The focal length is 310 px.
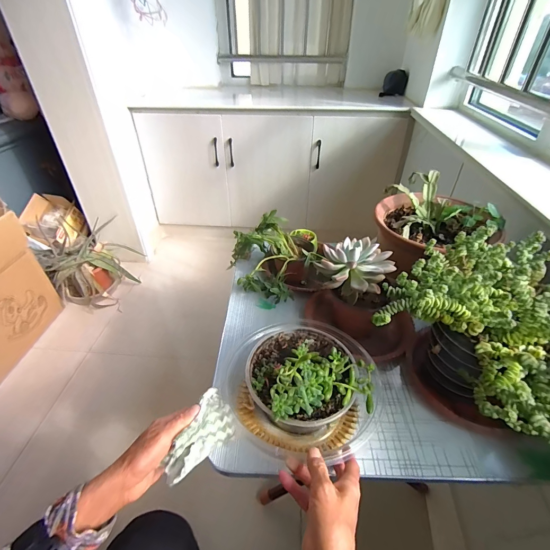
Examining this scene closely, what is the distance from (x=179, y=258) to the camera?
1760 mm

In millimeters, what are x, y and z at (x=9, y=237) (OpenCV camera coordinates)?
(-883, -124, 1041)

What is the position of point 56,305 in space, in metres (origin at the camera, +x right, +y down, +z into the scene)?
(-0.915, 0.130, 1.316)

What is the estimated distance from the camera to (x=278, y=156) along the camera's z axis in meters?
1.492

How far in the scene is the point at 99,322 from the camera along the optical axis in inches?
51.70

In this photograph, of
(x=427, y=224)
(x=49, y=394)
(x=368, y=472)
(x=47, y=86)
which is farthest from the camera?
(x=47, y=86)

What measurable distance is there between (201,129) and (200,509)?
4.701 ft

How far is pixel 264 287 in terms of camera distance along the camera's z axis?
0.699 metres

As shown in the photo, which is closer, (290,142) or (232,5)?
(290,142)

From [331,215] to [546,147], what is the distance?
97.6cm

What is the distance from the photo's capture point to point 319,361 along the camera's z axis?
18.59 inches

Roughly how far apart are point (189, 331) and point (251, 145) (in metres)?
1.107

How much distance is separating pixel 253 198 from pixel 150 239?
0.627 metres

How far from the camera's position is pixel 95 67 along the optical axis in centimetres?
116.6

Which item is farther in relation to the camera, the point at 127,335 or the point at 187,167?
the point at 187,167

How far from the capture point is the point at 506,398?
1.099 ft

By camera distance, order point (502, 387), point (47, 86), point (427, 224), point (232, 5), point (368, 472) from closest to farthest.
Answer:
point (502, 387) → point (368, 472) → point (427, 224) → point (47, 86) → point (232, 5)

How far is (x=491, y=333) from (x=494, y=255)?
4.74 inches

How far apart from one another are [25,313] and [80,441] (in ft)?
1.727

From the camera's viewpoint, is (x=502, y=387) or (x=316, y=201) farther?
(x=316, y=201)

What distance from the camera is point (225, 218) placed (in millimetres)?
1740

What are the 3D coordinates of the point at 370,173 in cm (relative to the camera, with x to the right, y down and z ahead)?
(47.6, -50.8, 156.2)

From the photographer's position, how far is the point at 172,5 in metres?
1.545
